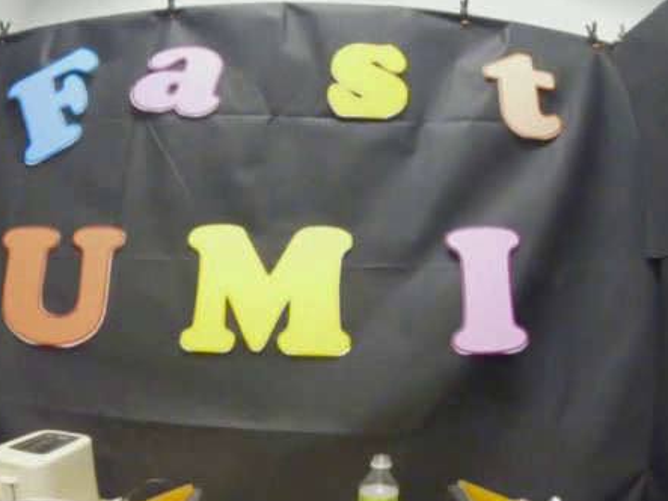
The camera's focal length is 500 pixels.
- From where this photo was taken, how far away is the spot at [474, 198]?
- The spot at [474, 198] sits about 109.1 cm away.
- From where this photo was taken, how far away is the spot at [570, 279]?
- The spot at [570, 279] sits about 102.2 cm away.
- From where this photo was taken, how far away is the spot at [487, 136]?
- The spot at [487, 136] sits about 112.8 cm away.
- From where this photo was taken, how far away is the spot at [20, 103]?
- The spot at [20, 103] sits about 110.3 cm away.
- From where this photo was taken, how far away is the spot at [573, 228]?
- The spot at [573, 228] sits about 105.6 cm away.
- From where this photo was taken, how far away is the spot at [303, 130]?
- The spot at [303, 130] sits about 113.9 cm away.
